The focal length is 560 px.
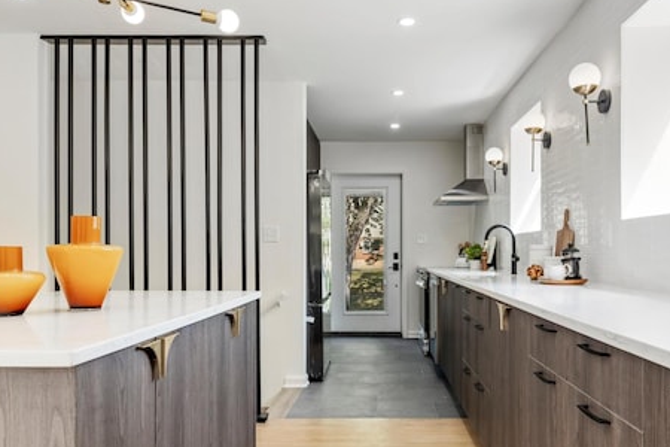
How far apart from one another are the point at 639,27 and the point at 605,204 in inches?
33.1

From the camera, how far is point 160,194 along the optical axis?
14.8 ft

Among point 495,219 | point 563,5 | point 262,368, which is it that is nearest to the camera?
point 563,5

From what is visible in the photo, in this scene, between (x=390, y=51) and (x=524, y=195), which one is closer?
(x=390, y=51)

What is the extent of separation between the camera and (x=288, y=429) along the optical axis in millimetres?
3321

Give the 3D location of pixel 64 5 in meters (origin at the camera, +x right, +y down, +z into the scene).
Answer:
(-1.50, -1.21, 3.28)

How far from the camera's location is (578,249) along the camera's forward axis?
312cm

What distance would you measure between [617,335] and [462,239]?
5735mm

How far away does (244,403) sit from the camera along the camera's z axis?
238 centimetres

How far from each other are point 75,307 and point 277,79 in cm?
324

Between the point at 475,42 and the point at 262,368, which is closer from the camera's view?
the point at 475,42

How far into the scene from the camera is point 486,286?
2.77 meters

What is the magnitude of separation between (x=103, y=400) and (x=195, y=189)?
3.47 m

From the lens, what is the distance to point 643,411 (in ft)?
3.47

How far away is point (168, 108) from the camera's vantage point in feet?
11.7

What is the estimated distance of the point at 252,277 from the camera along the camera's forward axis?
4589mm

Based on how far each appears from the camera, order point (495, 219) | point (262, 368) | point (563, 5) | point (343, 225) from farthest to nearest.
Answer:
1. point (343, 225)
2. point (495, 219)
3. point (262, 368)
4. point (563, 5)

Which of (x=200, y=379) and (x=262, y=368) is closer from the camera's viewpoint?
(x=200, y=379)

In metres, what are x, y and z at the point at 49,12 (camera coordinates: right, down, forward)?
(-1.64, -1.21, 3.40)

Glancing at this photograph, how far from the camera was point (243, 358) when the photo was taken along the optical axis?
7.87 ft

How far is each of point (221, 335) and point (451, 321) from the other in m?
2.23

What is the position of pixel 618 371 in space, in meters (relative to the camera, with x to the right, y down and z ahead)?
(0.62, 0.32, 1.18)

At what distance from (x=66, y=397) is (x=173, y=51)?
349 cm
